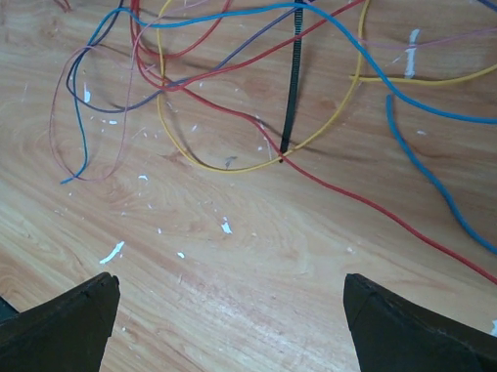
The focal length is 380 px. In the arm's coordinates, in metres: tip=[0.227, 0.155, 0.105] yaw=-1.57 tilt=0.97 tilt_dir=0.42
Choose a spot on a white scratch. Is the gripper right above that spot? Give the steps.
White scratch: pixel (120, 244)
Where the gripper would land: (301, 262)
Error right in the image ≈ -0.153 m
Error up in the image ≈ 0.007 m
Image right, in the arm's axes = (cos(yaw), sin(yaw)) = (cos(-1.57), sin(-1.57)) = (0.001, -1.000)
Image up, in the arm's axes = (-sin(yaw), cos(yaw)) = (1.000, 0.001)
Move = error right · image right + error up · image up = -0.153 · (0.001, -1.000) + 0.007 · (1.000, 0.001) = (0.007, 0.153) m
Target = tip + move = (0.227, 0.155) + (0.007, 0.153) = (0.234, 0.308) m
Length of the move = √(0.007² + 0.153²) = 0.153 m
Lined up (within 0.02 m)? 0.153 ≥ 0.02, so no
